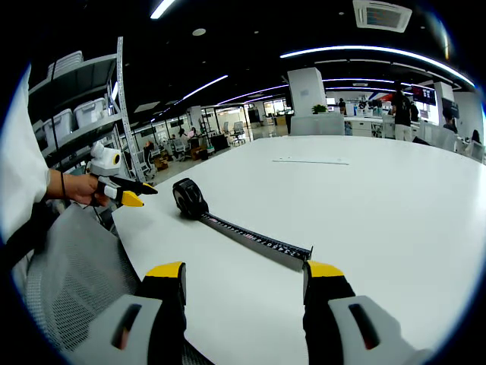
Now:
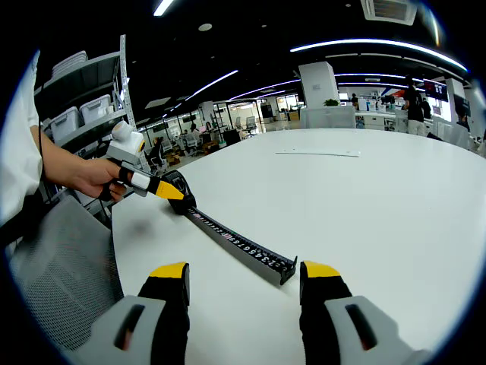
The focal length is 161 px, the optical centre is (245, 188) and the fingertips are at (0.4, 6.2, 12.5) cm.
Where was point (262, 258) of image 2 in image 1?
[284, 251]
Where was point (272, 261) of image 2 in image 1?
[293, 252]
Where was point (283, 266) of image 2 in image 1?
[303, 255]
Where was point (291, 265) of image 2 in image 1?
[309, 253]
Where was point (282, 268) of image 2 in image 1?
[302, 256]
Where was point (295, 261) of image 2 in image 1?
[311, 250]
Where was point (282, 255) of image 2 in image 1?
[299, 246]
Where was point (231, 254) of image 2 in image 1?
[254, 250]
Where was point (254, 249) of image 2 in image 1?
[276, 244]
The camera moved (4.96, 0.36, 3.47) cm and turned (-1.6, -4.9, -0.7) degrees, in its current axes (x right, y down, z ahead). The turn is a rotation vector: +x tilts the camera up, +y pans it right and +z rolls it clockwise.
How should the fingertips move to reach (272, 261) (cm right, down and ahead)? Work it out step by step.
Match in image 1: (293, 252)
Lens distortion: too large to triangulate
Estimated depth ≈ 15.2 cm
Right of the camera ≈ 2.8 cm
Down from the camera ≈ 7.5 cm
From the fingertips = (right, down, depth) − fingertips = (2.8, 7.5, 15.2) − (0.4, 6.2, 12.5) = (2.4, 1.3, 2.7) cm
Between the fingers? no
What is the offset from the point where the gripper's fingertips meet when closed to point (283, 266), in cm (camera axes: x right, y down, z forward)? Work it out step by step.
Match in image 1: (303, 255)
Lens distortion: too large to triangulate
Estimated depth ≈ 14.1 cm
Right of the camera ≈ 3.8 cm
Down from the camera ≈ 7.7 cm
From the fingertips = (right, down, depth) − fingertips = (3.8, 7.7, 14.1) − (0.4, 6.2, 12.5) = (3.4, 1.5, 1.6) cm
Between the fingers? no
